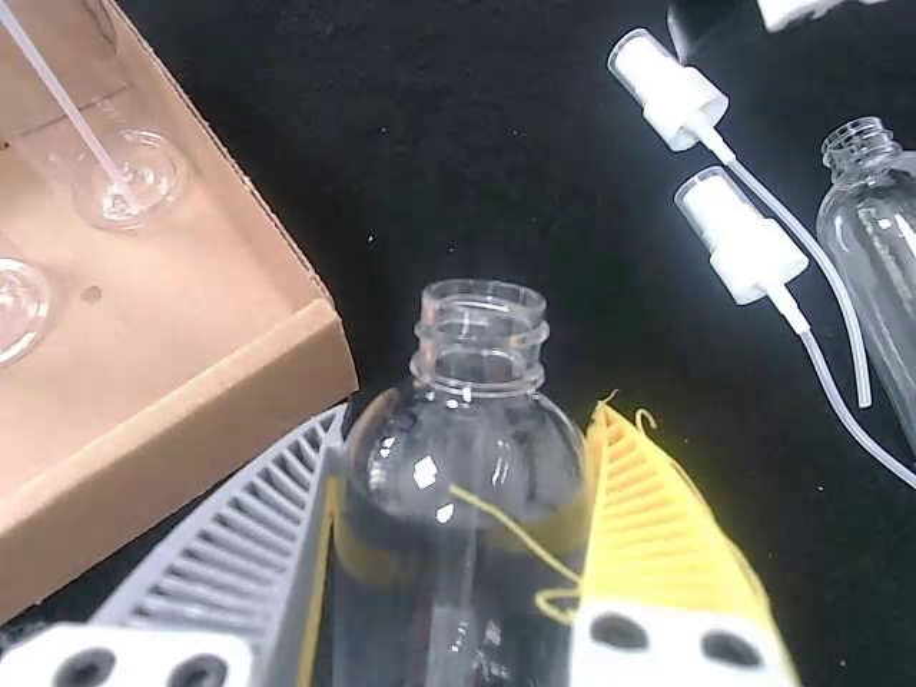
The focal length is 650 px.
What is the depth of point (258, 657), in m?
0.076
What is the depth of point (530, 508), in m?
0.105
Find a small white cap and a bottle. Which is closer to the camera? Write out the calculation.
Small white cap: pixel (754, 258), depth ≈ 21.1 cm
Bottle: pixel (437, 583), depth ≈ 10.3 cm
Depths: 10.3 < 21.1
Closer to the camera: bottle
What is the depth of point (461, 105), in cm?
27.1
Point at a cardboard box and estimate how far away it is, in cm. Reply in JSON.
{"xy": [195, 342], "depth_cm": 21.7}
